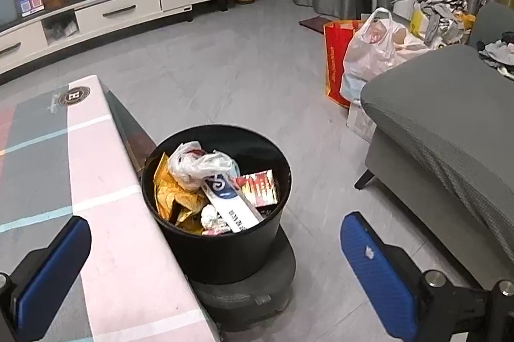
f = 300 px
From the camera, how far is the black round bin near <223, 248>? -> 0.361 meters.
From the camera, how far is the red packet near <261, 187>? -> 0.469 meters.
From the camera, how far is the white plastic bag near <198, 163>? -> 0.420 meters.
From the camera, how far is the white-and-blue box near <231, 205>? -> 0.443 meters.
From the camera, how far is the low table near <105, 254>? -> 0.342 meters.
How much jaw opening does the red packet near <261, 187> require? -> 0.053 meters.
